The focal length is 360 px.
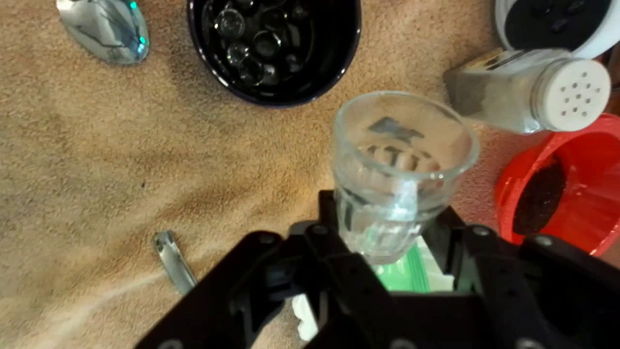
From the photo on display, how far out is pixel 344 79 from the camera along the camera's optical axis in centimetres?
27.3

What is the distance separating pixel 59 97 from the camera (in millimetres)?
244

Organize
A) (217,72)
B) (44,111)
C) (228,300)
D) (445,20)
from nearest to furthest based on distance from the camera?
(228,300)
(217,72)
(44,111)
(445,20)

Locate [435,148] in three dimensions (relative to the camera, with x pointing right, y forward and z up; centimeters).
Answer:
(5.1, 14.7, 1.1)

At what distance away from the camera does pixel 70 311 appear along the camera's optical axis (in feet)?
0.957

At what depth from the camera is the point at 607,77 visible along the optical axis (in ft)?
0.643

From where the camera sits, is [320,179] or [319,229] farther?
[320,179]

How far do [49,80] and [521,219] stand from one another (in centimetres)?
40.0

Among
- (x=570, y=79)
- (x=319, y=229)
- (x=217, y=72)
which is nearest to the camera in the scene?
(x=319, y=229)

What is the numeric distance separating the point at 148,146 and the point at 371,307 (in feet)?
0.769

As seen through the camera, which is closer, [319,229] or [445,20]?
[319,229]

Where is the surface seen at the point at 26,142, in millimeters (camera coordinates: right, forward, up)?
(-200, 249, 23)

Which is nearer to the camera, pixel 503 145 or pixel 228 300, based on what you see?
pixel 228 300

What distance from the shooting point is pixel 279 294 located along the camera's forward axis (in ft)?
0.389

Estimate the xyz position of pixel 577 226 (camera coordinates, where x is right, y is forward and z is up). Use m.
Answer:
(0.242, 0.325, -0.046)

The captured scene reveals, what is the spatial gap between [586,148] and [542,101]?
0.148m

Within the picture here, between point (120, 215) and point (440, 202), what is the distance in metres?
0.244

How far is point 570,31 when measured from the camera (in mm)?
245

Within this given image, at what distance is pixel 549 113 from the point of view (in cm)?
19.8

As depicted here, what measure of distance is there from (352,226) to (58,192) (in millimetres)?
237

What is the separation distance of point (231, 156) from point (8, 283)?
201mm

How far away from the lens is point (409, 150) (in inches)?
5.97

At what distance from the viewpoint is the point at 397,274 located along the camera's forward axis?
0.971 ft
